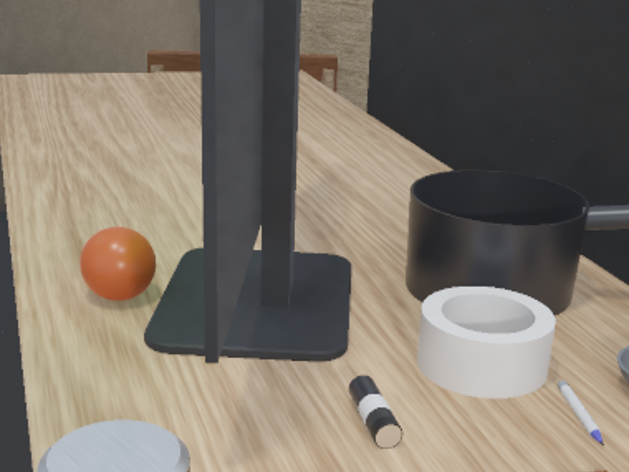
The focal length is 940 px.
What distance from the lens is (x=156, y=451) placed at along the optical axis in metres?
0.422

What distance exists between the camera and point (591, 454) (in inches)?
25.39

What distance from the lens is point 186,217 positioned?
1.075 meters

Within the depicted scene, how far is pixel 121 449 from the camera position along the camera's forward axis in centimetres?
42.3

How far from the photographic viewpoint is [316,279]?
0.898m

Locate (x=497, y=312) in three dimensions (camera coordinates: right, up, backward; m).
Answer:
(0.156, -0.065, -0.786)

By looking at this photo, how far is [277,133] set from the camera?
2.560 feet

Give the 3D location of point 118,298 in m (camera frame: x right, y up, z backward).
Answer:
(-0.174, -0.056, -0.843)

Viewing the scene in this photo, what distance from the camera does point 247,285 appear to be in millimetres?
877

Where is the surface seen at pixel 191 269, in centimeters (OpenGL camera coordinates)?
(-11.8, -3.2, -91.0)

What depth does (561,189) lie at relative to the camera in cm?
92.5

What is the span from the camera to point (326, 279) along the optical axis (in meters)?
0.899
